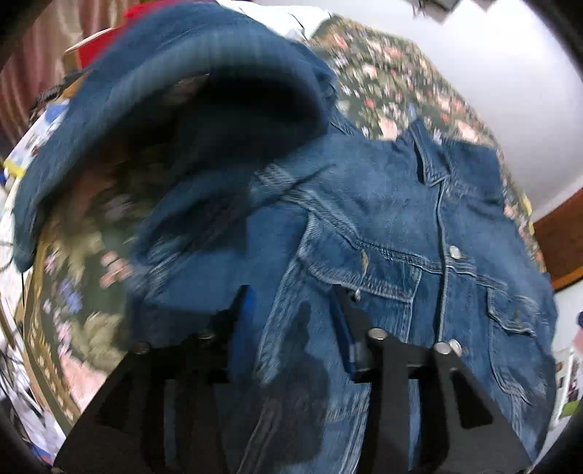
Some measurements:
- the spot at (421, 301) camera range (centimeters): 17.2
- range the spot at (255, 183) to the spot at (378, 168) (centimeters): 13.8
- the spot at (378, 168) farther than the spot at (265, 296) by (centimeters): 6.8
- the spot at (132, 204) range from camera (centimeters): 10.8
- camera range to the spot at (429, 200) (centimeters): 23.5
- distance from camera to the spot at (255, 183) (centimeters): 13.4
